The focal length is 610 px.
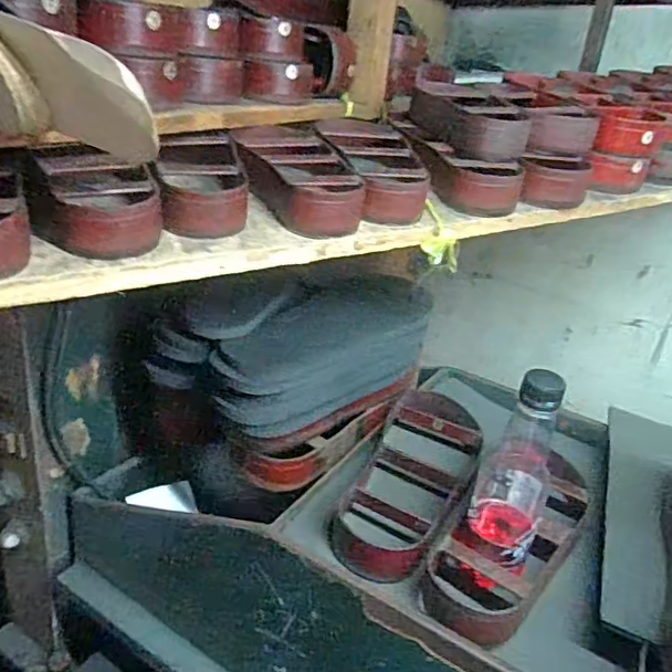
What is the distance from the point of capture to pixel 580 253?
1.522 metres

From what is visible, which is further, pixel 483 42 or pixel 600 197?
pixel 483 42

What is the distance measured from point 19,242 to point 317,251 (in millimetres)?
221

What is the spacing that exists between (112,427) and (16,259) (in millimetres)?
365

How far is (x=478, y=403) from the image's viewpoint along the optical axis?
31.51 inches

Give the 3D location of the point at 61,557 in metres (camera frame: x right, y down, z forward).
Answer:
(-0.323, 0.260, 0.720)

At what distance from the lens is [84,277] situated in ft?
1.390

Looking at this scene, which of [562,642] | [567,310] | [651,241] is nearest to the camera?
[562,642]

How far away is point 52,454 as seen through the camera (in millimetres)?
669

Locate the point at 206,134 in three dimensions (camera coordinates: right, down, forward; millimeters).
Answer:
(-120, -186, 564)

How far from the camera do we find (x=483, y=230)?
1.910ft

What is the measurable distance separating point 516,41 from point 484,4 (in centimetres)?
11.1

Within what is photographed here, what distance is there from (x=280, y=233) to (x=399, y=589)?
1.024 ft

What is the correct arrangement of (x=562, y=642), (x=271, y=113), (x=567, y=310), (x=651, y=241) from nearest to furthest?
1. (x=562, y=642)
2. (x=271, y=113)
3. (x=651, y=241)
4. (x=567, y=310)

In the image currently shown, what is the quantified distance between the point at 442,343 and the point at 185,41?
127.9 cm

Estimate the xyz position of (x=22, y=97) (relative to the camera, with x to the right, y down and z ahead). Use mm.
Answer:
(-182, -138, 356)

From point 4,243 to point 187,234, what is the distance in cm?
13.3

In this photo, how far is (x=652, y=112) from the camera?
691 millimetres

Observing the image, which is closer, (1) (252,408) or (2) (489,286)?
(1) (252,408)

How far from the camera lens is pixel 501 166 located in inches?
24.02

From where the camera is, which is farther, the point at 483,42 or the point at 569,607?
the point at 483,42

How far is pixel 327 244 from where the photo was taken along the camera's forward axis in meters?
0.514

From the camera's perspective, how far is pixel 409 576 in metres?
0.510
